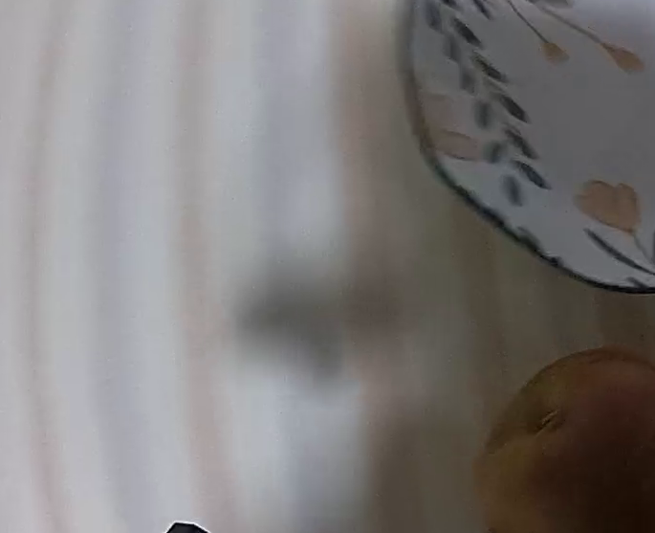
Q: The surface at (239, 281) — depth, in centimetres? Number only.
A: 19.6
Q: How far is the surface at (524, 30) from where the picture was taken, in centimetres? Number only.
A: 18.0
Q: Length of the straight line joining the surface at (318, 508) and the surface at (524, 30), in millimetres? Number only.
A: 172
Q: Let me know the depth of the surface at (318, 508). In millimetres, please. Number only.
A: 177
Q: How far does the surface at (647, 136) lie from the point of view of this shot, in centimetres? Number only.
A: 16.6
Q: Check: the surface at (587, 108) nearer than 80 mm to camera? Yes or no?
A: no
